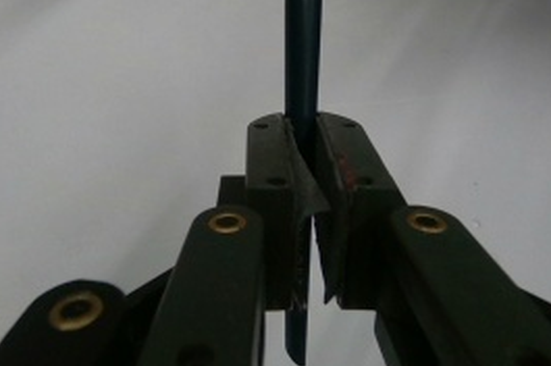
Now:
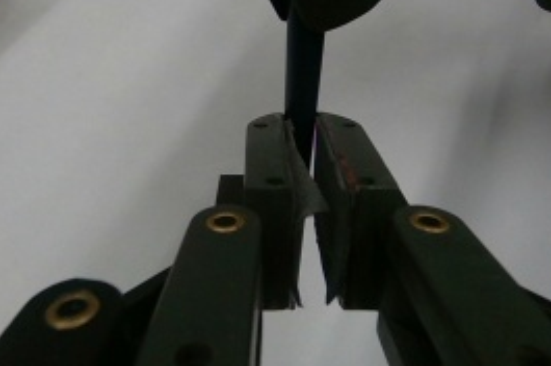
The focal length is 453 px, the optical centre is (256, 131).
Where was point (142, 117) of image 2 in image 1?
[232, 55]
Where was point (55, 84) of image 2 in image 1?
[148, 9]
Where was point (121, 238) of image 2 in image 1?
[205, 164]
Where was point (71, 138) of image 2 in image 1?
[162, 63]
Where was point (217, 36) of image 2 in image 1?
out of view
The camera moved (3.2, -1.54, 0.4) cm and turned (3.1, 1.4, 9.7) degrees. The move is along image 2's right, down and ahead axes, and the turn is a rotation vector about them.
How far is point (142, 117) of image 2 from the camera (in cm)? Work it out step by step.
Same point in image 1: (232, 55)
Lens distortion: small
Without the rotation = (232, 55) rotated by (-3.1, -1.4, -9.7) degrees = (211, 86)
Shift in x = 211 - 142 = 69 px
Pixels from centre = 211 - 256 = -45 px
Depth = (focal length × move right - pixels from centre × move ahead) / shift = (453 × 3.2 - (-45) × 0.4) / 69 = (1449.6 - (-18)) / 69 = 1467.6 / 69 = 21.3 cm
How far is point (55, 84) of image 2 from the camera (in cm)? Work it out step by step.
Same point in image 1: (148, 9)
Lens distortion: small
Without the rotation = (148, 9) rotated by (-3.1, -1.4, -9.7) degrees = (121, 55)
Shift in x = 121 - 55 = 66 px
Pixels from centre = 121 - 256 = -135 px
Depth = (focal length × move right - pixels from centre × move ahead) / shift = (453 × 3.2 - (-135) × 0.4) / 66 = (1449.6 - (-54)) / 66 = 1503.6 / 66 = 22.8 cm
